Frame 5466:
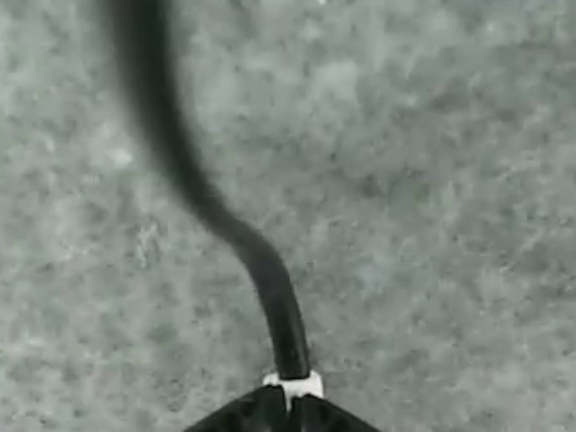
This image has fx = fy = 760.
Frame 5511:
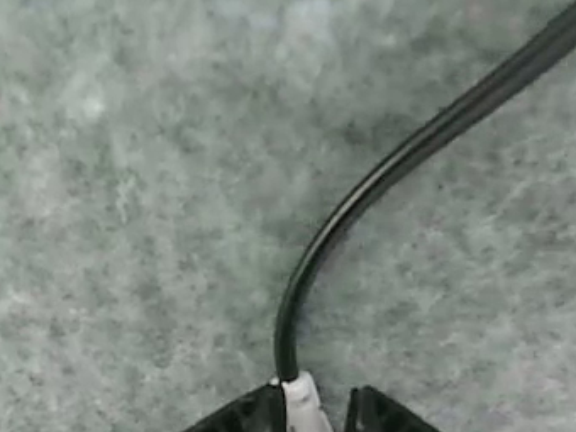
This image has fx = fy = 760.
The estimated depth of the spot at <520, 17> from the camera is eleven centimetres.
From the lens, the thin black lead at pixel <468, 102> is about eleven centimetres away.
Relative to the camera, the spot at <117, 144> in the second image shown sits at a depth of twelve centimetres.
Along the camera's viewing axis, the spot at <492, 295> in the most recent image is twelve centimetres out.
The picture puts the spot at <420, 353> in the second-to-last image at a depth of twelve centimetres.
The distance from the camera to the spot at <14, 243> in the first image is twelve centimetres.
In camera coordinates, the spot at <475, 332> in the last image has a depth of twelve centimetres.
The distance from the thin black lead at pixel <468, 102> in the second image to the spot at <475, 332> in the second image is four centimetres.
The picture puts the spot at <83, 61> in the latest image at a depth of eleven centimetres.
